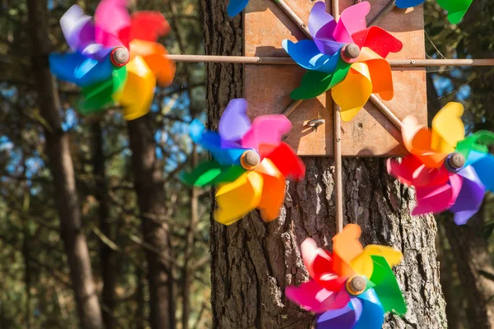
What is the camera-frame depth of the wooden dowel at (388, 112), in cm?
224.6
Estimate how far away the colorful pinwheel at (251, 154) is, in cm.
213.3
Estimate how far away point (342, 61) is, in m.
2.169
